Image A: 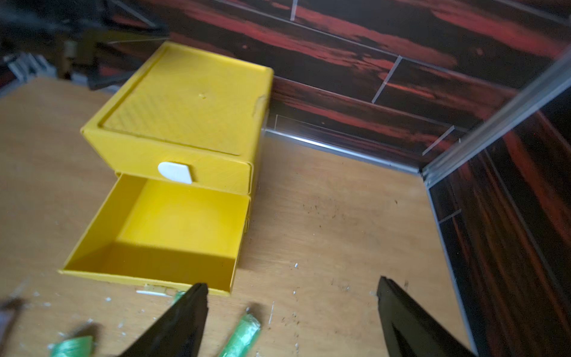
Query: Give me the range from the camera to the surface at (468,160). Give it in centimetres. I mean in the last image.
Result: roughly 52.9cm
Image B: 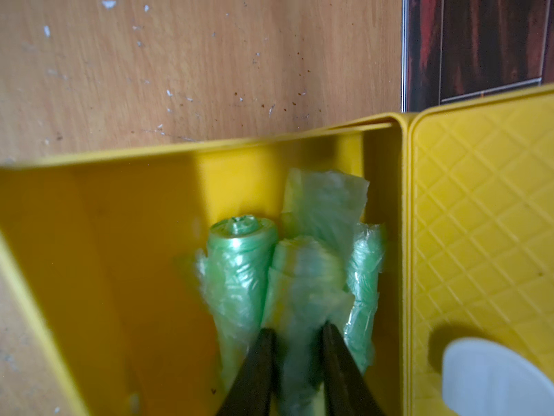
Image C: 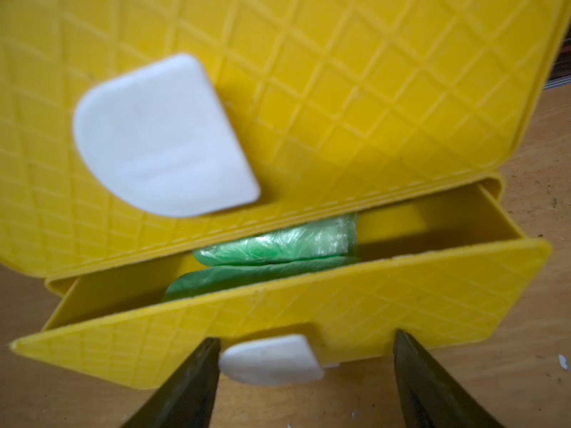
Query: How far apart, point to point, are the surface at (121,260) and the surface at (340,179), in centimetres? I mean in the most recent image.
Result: roughly 8.7cm
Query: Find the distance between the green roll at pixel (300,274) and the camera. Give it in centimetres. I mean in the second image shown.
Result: roughly 9.1cm
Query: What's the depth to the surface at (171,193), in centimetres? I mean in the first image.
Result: roughly 35.3cm
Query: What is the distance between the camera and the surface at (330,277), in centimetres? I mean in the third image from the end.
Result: roughly 40.5cm
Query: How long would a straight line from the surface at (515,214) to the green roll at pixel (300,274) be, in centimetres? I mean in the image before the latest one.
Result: roughly 7.3cm
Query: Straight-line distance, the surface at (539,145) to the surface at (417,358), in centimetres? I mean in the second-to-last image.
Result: roughly 9.8cm
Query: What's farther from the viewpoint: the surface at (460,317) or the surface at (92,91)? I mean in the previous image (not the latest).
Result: the surface at (92,91)
